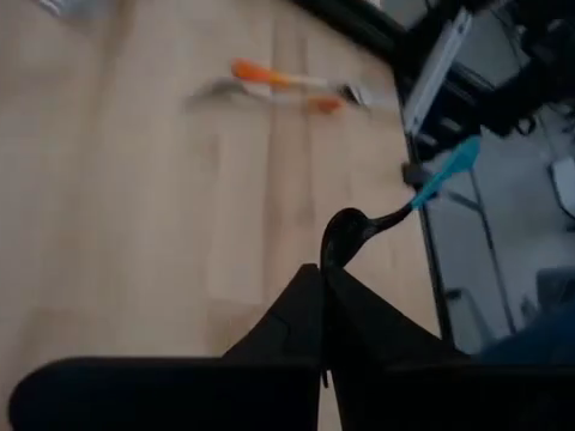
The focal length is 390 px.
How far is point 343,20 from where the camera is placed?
1.593 ft

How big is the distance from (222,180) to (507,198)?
2.961 meters

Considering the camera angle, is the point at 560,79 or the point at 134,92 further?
the point at 560,79

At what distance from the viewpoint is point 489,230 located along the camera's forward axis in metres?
2.397

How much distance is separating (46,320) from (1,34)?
180 mm

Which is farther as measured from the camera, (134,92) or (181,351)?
(134,92)

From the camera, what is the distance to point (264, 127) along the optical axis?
0.341 metres

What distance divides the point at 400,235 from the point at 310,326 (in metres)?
0.342

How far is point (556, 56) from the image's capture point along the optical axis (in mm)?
548

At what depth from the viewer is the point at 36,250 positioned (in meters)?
0.205

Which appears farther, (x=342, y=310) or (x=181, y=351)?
(x=181, y=351)

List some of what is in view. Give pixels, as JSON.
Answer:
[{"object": "blue-handled spoon", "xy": [392, 222]}]

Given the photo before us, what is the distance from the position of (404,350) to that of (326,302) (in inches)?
1.03

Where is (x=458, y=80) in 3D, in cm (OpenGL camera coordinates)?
(27.0, 21.3, -60.9)

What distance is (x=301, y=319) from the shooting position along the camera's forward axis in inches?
2.82

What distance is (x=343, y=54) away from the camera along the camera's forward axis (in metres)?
0.471

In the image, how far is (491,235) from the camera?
7.825 ft

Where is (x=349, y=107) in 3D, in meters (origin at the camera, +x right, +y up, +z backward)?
(0.069, 0.120, -0.432)
